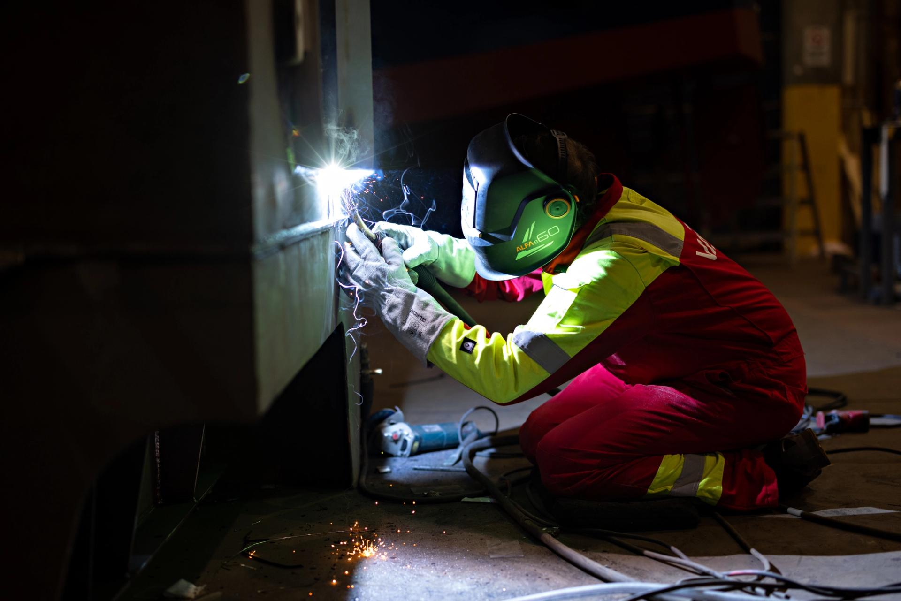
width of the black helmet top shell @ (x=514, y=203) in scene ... 0.22 m
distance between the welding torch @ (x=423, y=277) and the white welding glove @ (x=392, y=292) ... 0.23 m
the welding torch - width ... 0.04 m
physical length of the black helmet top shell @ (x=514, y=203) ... 0.32 m
